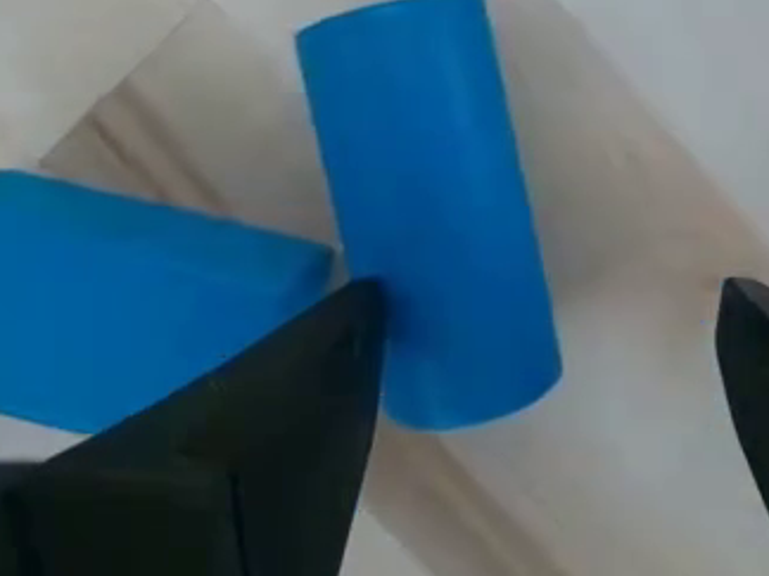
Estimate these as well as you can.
Input: Which half of the photo should I crop off to keep the bar, left or right?
a. left b. right
Output: b. right
Input: If the left half of the photo were blacked out, could you still see the bar?
a. yes b. no
Output: b. no
Input: If a waterline drawn on the image rose steadily from its bottom edge, which of the bar or the cylinder at (426,200) would it reach first?
a. the bar b. the cylinder
Output: a. the bar
